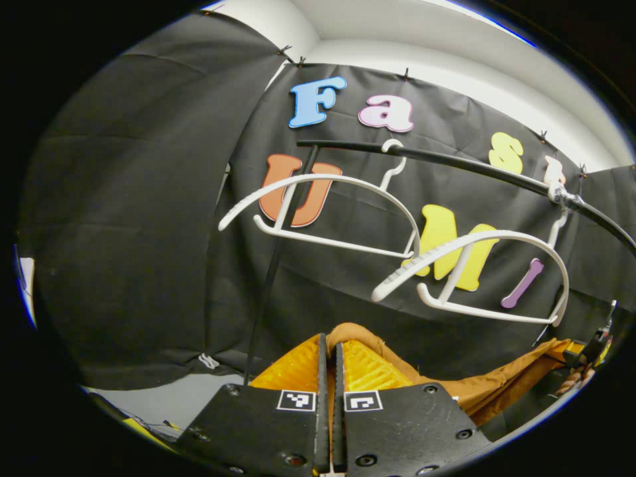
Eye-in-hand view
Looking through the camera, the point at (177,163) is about 60.6 centimetres away.
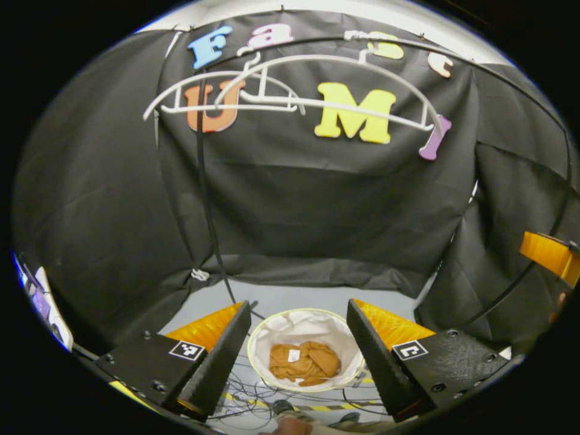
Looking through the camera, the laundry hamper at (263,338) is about 49.1 centimetres away.
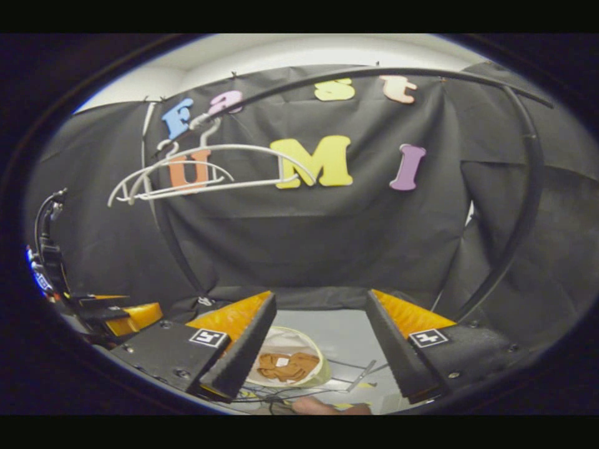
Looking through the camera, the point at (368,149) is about 76.2 centimetres away.
